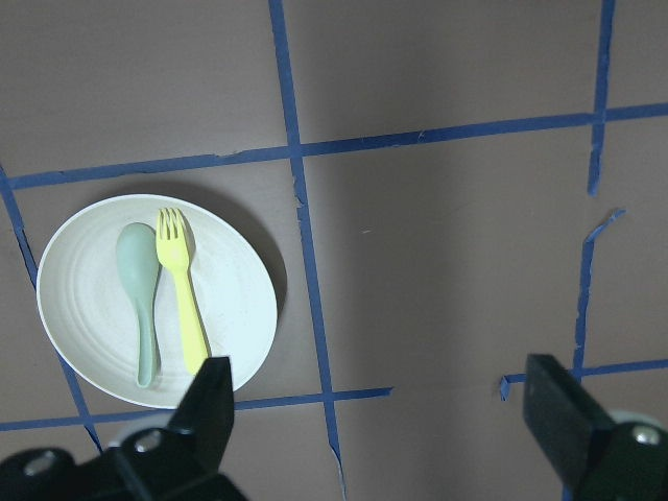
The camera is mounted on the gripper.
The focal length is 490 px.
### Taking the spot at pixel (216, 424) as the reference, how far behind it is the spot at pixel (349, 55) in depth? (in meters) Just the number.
0.233

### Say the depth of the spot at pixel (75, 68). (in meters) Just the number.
0.360

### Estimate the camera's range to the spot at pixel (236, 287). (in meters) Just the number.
0.425

